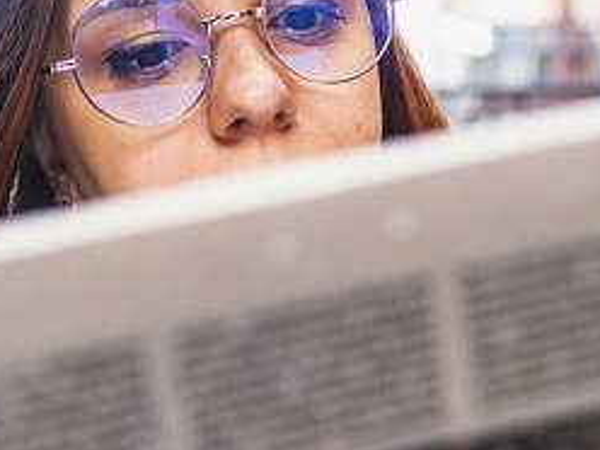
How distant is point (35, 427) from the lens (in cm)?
40

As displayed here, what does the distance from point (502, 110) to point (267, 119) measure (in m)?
9.15

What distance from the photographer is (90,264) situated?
0.39 meters

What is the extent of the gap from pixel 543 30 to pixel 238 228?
10327 millimetres

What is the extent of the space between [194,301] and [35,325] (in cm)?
6

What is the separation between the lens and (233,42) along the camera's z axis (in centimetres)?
99

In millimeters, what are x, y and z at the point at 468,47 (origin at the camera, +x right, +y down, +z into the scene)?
(1502, -1600, 9804)

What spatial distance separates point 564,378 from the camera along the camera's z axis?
45cm

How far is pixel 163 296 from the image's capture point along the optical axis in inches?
15.6

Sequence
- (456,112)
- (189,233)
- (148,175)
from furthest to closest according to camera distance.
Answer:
(456,112) → (148,175) → (189,233)

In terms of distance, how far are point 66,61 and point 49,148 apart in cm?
12

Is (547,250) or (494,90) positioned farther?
(494,90)

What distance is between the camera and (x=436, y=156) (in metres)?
0.42

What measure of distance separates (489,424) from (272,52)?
614mm

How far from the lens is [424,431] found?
1.46ft

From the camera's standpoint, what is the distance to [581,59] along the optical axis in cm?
1035

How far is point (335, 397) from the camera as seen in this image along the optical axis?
1.42ft

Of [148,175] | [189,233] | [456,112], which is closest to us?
[189,233]

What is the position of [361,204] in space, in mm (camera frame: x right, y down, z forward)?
(23, -8, 415)

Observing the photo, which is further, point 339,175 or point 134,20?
point 134,20

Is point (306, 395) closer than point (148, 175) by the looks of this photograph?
Yes

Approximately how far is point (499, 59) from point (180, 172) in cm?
915

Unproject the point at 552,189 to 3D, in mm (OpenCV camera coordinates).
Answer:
(99, -14, 430)
